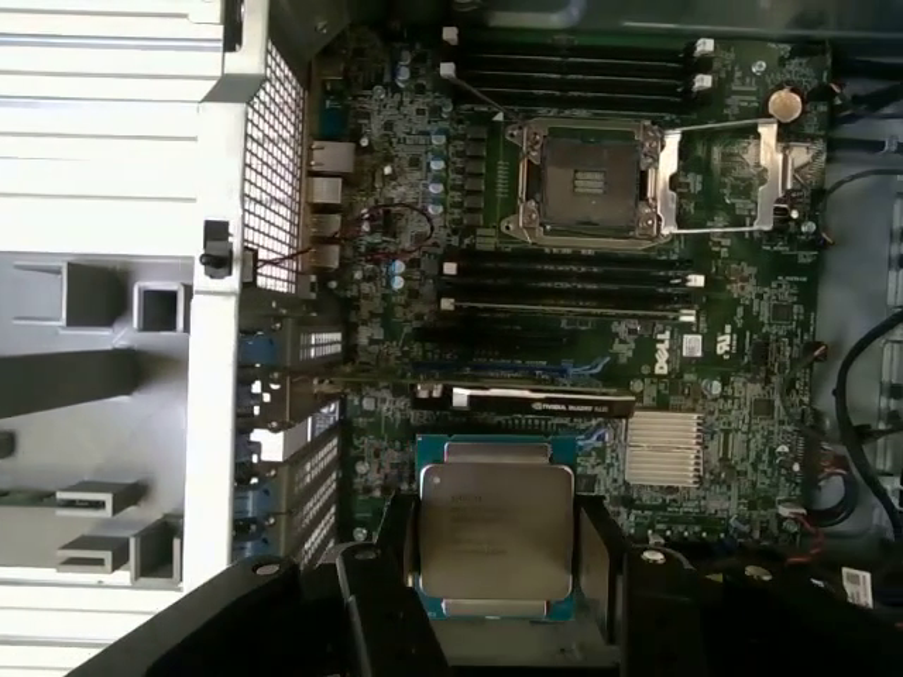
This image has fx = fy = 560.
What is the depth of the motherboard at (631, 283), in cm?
33.9
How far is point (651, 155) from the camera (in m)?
0.331
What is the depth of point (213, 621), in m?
0.087
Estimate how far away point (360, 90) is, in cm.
33.6
